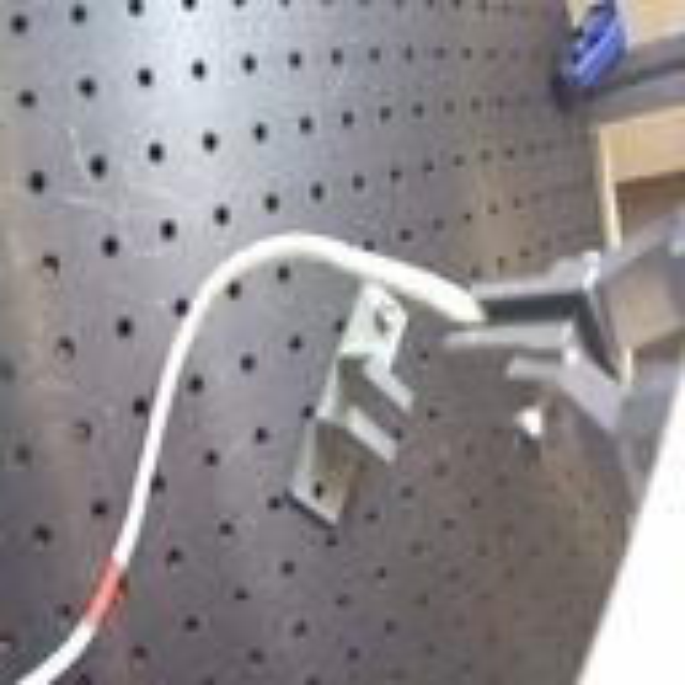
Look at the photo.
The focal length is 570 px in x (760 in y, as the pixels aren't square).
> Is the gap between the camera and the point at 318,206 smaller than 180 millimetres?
no
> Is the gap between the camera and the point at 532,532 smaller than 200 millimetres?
no
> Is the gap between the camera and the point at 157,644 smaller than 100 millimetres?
no
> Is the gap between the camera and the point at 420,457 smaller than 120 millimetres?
no
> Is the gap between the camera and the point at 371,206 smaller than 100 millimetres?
no
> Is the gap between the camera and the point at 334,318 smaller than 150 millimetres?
no
